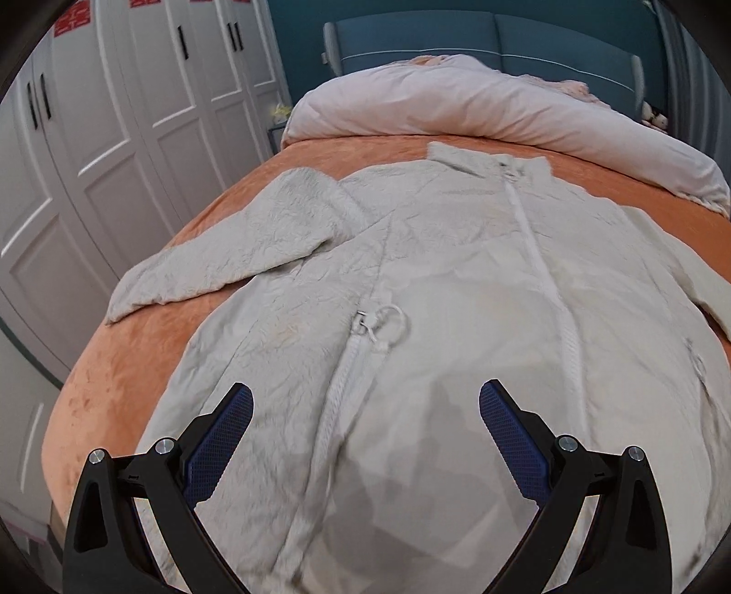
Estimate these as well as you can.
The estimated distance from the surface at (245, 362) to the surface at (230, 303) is 8.9 cm.
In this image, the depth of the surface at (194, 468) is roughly 6.0 cm.
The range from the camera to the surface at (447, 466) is 13.6 cm.
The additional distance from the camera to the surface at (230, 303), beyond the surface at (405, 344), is 7.8 cm.
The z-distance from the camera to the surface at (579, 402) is 13.8 cm.
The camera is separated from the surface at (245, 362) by 21.8 cm.
